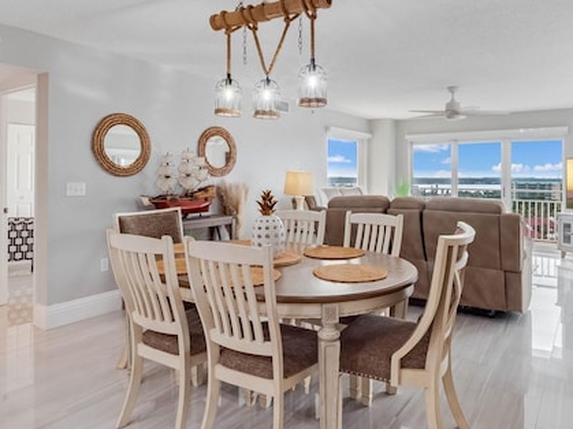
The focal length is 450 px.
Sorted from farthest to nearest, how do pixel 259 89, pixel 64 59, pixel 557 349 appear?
pixel 64 59, pixel 557 349, pixel 259 89

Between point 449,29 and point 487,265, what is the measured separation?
6.37 ft

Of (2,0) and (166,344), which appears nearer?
(166,344)

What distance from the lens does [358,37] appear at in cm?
353

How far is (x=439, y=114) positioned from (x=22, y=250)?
5745 mm

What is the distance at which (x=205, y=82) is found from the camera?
16.6 ft

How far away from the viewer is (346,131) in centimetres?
781

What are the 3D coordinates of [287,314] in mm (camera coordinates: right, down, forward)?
(12, 410, 1920)

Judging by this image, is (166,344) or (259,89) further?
(259,89)

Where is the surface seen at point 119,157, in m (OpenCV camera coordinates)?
(-1.53, -0.54, 4.25)

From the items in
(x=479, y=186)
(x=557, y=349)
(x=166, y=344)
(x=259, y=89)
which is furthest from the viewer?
(x=479, y=186)

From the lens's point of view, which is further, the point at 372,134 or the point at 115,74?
the point at 372,134

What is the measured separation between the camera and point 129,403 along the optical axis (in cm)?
235

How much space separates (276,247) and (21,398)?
63.6 inches

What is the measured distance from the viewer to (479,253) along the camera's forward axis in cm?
366

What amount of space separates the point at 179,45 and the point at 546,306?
13.3 feet

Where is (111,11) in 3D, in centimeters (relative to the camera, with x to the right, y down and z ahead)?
(-121, -141, 309)

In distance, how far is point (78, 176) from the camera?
13.1 feet

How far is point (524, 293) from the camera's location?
12.0ft

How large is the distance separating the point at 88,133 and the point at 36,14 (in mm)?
1078

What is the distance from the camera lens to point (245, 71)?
4.81m

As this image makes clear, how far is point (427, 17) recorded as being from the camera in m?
3.02

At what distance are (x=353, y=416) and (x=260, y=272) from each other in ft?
3.00
